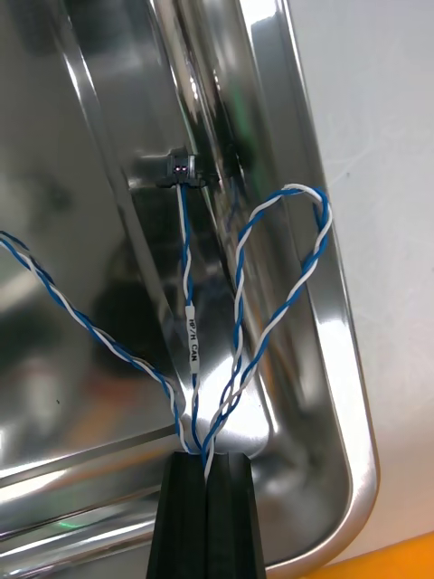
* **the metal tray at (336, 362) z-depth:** 11 centimetres
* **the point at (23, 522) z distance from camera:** 14 centimetres
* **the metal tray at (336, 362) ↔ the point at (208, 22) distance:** 10 centimetres
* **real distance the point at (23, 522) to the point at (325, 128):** 19 centimetres
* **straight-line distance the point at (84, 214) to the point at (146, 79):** 5 centimetres
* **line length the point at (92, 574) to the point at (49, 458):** 5 centimetres
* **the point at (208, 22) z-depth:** 10 centimetres
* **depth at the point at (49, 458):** 14 centimetres
